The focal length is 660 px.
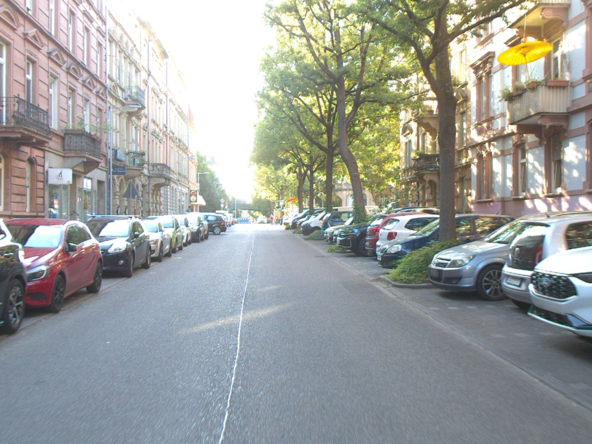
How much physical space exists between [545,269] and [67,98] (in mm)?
26977

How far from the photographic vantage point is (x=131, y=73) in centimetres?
4553

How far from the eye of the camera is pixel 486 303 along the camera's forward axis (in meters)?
11.2

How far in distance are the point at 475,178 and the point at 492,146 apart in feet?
9.49

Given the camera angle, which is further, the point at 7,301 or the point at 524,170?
the point at 524,170

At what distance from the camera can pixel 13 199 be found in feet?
77.3

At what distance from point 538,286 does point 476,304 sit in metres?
3.46

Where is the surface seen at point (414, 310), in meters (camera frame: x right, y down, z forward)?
(1.94, 1.38, 10.72)

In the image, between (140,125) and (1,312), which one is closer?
(1,312)

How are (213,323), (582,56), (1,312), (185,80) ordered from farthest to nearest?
(185,80) > (582,56) > (213,323) > (1,312)

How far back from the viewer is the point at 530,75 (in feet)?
87.8

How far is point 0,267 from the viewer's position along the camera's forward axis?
8.48 meters

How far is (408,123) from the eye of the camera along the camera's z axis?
159 feet

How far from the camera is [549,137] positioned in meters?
25.2

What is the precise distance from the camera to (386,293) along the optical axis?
42.5 feet

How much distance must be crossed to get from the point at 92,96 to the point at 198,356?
30077 millimetres

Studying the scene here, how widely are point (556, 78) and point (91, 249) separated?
56.0 ft

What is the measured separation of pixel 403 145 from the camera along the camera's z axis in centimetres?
5016

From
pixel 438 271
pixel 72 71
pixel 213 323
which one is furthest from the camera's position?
pixel 72 71

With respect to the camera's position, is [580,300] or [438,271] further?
[438,271]

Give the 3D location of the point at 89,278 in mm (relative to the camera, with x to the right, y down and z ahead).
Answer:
(-4011, 1049, 12812)

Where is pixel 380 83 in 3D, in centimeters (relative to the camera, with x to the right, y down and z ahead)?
(328, -510, 2528)

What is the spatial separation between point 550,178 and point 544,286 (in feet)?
63.2
